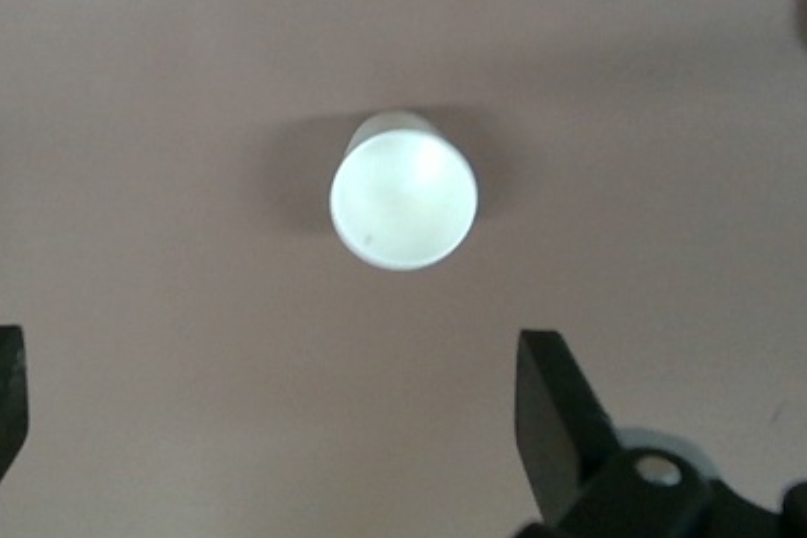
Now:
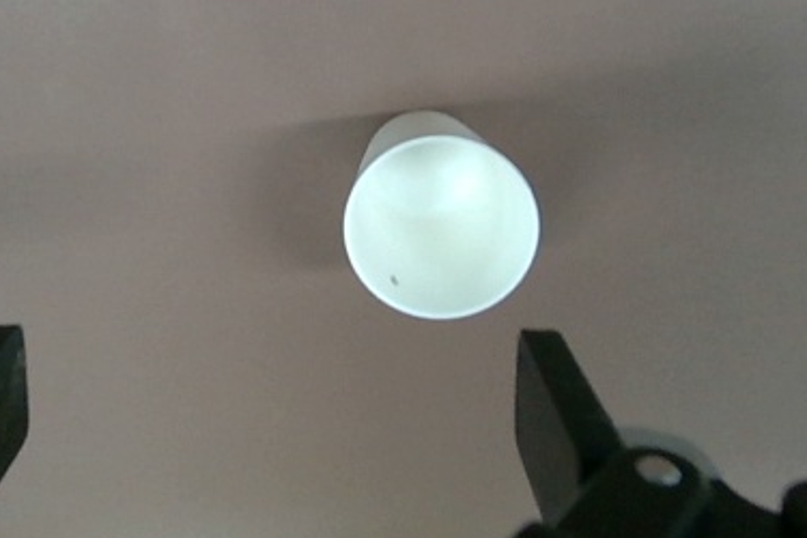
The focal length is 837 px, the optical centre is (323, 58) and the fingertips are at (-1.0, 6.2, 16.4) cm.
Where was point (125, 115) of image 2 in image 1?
[159, 105]
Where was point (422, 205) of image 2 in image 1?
[393, 183]
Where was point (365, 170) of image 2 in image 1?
[349, 154]
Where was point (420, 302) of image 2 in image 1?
[387, 257]
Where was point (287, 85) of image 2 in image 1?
[289, 86]
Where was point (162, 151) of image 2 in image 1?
[188, 136]
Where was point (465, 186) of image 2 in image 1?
[426, 168]
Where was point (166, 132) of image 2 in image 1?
[192, 121]
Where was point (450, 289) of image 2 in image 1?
[411, 247]
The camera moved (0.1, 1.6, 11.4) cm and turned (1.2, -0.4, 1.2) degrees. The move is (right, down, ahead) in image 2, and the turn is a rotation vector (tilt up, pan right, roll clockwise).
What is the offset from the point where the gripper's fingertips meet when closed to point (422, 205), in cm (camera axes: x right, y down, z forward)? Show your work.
Match in image 1: (393, 183)
Lens distortion: small
With the camera's turn undone = (393, 183) rotated by (-1.2, 0.4, -1.2) degrees = (402, 199)
Disparity in x = 402 - 422 = -20 px
Pixels from centre = 402 - 323 = 79 px
Depth = (focal length · move right - pixels from centre · move ahead) / disparity = (837 · 0.1 - 79 · 11.4) / (-20) = (83.7 - 900.6) / (-20) = -816.9 / (-20) = 40.8 cm
Right of the camera = (x - centre x) · depth / focal length = (422 - 323) · 40.8 / 837 = 4.8 cm
Down from the camera = (y - centre y) · depth / focal length = (205 - 58) · 40.8 / 837 = 7.2 cm
Offset = (right, down, depth) - fingertips = (4.8, 7.2, 40.8) - (-1.0, 6.2, 16.4) = (5.8, 1.0, 24.4) cm
Would closing now pinch that exact spot? no
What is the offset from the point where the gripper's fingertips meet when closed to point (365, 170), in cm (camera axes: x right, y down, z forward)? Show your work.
Match in image 1: (349, 154)
Lens distortion: small, but the parallax is too slight for a reliable depth
Estimated depth ≈ 33.5 cm
Right of the camera = (x - centre x) · depth / focal length = (365 - 323) · 33.5 / 837 = 1.7 cm
Down from the camera = (y - centre y) · depth / focal length = (170 - 58) · 33.5 / 837 = 4.5 cm
Offset = (right, down, depth) - fingertips = (1.7, 4.5, 33.5) - (-1.0, 6.2, 16.4) = (2.7, -1.7, 17.1) cm
Would closing now pinch that exact spot? no
